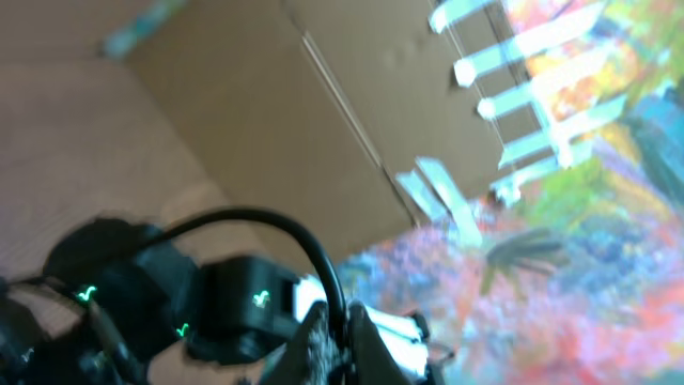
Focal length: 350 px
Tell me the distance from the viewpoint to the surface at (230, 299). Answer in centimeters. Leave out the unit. 26.4
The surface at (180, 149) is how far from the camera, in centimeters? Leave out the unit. 92.9
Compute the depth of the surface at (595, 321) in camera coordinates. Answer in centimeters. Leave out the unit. 111.2
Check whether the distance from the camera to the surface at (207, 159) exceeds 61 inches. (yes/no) no
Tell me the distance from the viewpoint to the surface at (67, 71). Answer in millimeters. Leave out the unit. 724
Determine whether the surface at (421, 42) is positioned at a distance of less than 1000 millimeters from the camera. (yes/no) yes
